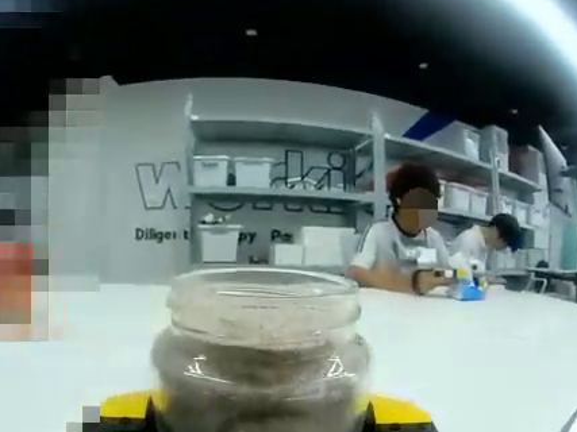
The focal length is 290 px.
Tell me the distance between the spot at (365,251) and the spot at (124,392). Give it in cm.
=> 107.9 centimetres
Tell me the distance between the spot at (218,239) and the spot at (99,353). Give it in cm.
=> 166.6 centimetres
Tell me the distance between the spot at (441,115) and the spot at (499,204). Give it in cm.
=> 132.4 centimetres
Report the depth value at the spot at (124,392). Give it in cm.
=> 23.8 centimetres
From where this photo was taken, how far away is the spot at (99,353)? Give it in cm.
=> 32.2 centimetres
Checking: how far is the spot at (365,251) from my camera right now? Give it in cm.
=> 118.6 centimetres
